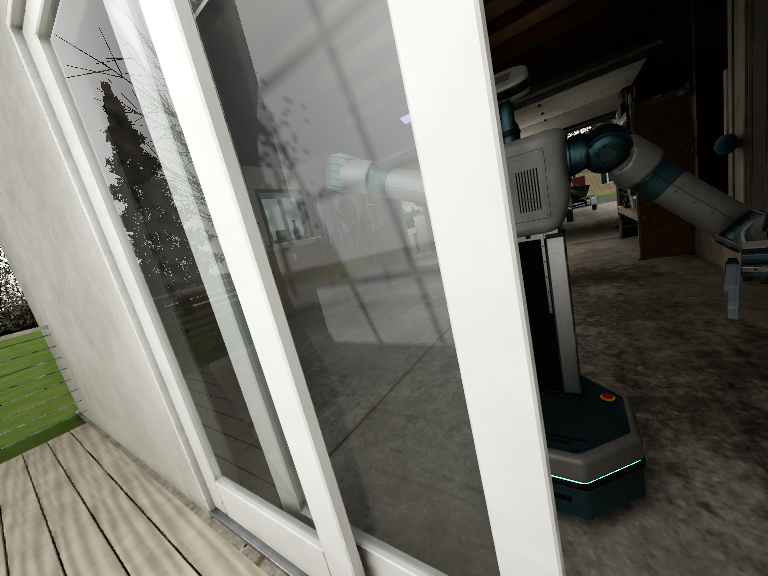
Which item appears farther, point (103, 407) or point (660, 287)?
point (660, 287)

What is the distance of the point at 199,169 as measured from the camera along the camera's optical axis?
2.088ft

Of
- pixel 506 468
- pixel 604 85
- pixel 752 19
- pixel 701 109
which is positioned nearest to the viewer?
pixel 506 468

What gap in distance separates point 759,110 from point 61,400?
758.9cm

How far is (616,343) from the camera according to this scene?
1939mm

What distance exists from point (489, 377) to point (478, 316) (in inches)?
4.19

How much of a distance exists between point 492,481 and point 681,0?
17.600ft

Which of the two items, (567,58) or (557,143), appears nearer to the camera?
(557,143)

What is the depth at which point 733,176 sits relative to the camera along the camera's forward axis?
2418mm

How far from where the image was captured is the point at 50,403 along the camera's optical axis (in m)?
3.60

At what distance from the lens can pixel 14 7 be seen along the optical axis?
0.90m

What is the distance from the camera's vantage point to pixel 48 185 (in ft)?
4.06

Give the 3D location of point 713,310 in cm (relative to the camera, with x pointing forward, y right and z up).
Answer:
(206.5, 239.5, -16.4)

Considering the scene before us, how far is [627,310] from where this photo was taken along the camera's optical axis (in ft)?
7.81

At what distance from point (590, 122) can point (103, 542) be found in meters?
7.65

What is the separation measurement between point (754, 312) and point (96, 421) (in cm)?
521.5

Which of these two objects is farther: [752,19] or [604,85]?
[604,85]

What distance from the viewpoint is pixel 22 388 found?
186.50 inches

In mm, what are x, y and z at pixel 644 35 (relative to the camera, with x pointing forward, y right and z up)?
(4283, 3927, 3806)

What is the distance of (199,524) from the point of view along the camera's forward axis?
1.29 meters

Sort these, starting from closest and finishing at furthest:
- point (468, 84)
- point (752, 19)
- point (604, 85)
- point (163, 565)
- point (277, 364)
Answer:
point (468, 84)
point (277, 364)
point (163, 565)
point (752, 19)
point (604, 85)

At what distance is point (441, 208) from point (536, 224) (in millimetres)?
614

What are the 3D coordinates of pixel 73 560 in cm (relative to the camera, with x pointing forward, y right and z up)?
(126.0, -137.7, -120.9)
